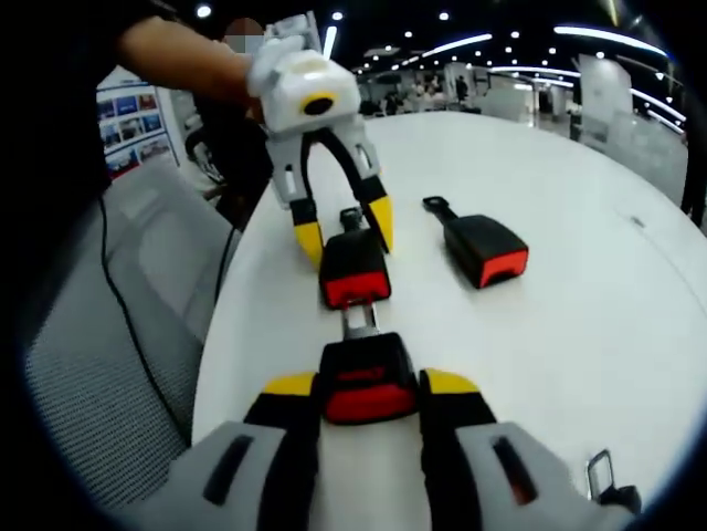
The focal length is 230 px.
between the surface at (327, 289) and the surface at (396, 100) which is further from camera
surface at (396, 100)
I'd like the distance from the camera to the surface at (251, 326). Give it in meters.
0.179
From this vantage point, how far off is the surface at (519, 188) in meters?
0.278
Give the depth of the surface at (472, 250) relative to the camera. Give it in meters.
0.156
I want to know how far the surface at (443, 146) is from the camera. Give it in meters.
0.493
